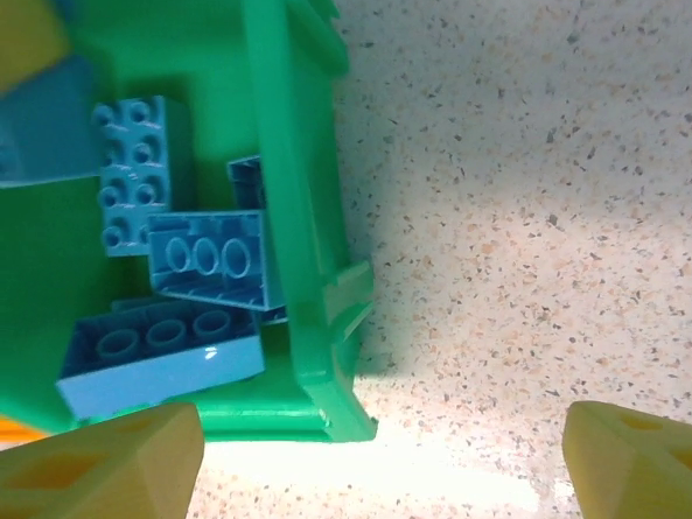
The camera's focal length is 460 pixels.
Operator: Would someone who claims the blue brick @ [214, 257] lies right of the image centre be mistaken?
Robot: yes
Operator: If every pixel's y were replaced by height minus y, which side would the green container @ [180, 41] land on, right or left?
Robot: left
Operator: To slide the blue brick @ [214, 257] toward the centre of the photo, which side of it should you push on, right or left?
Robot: left
